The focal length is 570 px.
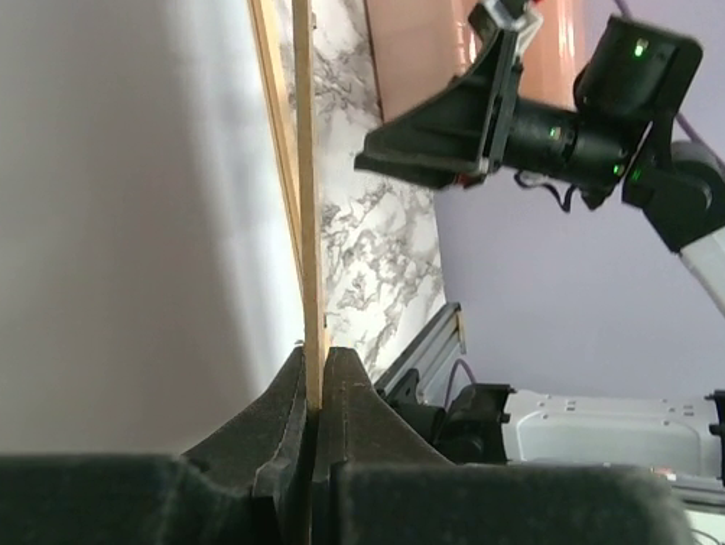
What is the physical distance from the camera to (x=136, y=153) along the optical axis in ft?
1.134

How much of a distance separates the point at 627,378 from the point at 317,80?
636mm

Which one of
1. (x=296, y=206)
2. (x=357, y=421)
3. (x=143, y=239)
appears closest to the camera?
(x=357, y=421)

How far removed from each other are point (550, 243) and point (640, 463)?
1.254 feet

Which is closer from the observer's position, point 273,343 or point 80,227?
point 80,227

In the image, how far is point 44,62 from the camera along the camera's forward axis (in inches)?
11.46

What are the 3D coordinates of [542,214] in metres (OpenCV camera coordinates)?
(0.259, -0.083, 0.825)

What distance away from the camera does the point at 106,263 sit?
1.060 feet

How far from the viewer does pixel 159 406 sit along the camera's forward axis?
14.03 inches

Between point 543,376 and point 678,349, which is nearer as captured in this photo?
point 678,349

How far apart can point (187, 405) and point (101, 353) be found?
80 millimetres

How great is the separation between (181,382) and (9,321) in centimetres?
12.6

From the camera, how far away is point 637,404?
54.2 centimetres

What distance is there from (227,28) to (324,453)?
417 mm

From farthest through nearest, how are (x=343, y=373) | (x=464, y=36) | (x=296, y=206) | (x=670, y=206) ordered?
(x=464, y=36) → (x=296, y=206) → (x=670, y=206) → (x=343, y=373)

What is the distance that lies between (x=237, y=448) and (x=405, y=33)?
0.619 meters

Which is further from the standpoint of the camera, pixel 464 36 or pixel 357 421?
pixel 464 36

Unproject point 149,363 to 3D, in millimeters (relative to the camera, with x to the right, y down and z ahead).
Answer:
(-134, 57, 350)

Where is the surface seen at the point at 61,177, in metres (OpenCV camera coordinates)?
(-0.161, -0.051, 0.298)

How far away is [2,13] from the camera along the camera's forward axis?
27.2cm

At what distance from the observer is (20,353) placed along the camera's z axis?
0.275 metres

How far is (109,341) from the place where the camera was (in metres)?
0.322

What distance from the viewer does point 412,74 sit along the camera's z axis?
636 mm
